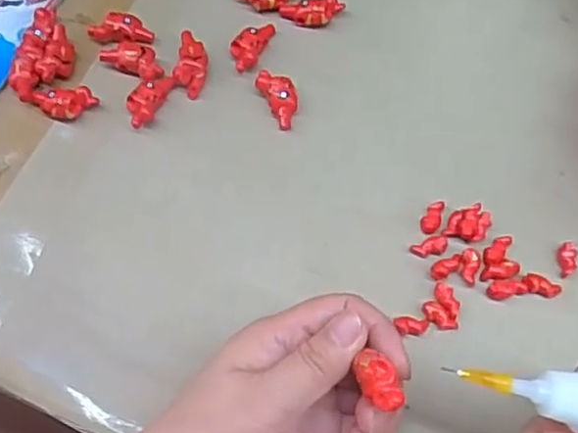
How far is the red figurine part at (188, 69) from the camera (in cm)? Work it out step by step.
Opposite edges: (184, 30), (192, 100)
Physical size ≈ 4.1 cm
Size in the image = √((192 − 184)² + (100 − 30)²) = 70 px
Focal length ≈ 660 px
Depth = focal length × physical size / size in the image = 660 × 4.1 / 70 = 38.7 cm
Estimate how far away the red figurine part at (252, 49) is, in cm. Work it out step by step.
Opposite edges: (269, 23), (239, 72)
Physical size ≈ 3.4 cm
Size in the image = √((269 − 239)² + (72 − 23)²) = 57 px
Depth = focal length × physical size / size in the image = 660 × 3.4 / 57 = 39.4 cm
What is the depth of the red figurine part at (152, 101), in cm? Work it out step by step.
Opposite edges: (167, 76), (134, 128)
Physical size ≈ 3.5 cm
Size in the image = √((167 − 134)² + (128 − 76)²) = 62 px
Depth = focal length × physical size / size in the image = 660 × 3.5 / 62 = 37.3 cm
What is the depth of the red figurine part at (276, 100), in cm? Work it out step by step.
Opposite edges: (259, 72), (291, 127)
Physical size ≈ 3.6 cm
Size in the image = √((291 − 259)² + (127 − 72)²) = 64 px
Depth = focal length × physical size / size in the image = 660 × 3.6 / 64 = 37.1 cm
